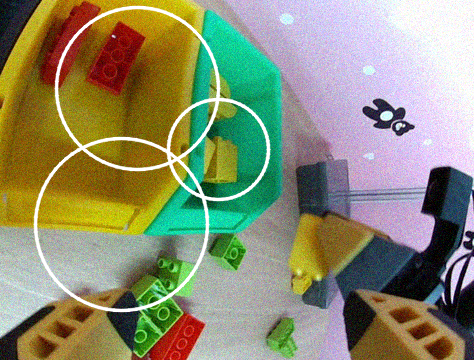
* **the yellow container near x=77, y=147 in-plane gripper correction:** Left: 124mm; up: 37mm
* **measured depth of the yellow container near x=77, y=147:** 156mm
